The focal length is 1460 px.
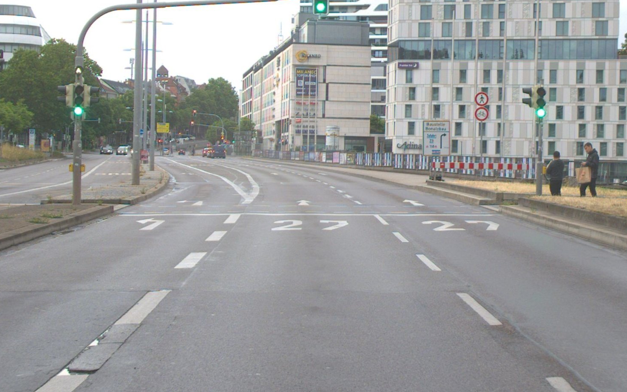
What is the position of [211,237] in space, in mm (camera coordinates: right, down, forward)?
(-1853, 743, 26597)

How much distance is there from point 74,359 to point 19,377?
952mm

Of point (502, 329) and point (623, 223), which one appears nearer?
point (502, 329)

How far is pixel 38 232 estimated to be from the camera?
25.0 m

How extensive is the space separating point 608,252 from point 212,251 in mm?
6171

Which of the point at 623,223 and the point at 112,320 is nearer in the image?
the point at 112,320

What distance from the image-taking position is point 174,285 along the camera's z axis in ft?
56.3

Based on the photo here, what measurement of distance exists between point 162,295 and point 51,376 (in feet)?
19.0

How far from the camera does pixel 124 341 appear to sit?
12226 mm

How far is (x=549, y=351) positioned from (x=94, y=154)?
28.6 m

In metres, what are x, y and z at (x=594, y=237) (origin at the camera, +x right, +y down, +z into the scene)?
(5.05, 0.75, 26.25)

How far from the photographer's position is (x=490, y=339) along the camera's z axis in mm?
12420

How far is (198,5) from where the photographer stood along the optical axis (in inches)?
1534

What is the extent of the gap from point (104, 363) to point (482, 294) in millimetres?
6350

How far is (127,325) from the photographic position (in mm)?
13305

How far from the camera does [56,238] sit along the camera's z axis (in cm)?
2632

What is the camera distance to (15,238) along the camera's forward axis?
76.1 ft

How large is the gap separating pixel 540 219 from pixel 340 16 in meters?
9.25

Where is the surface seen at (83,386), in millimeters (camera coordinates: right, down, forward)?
(-1555, 1274, 9909)

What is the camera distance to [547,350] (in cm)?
1162
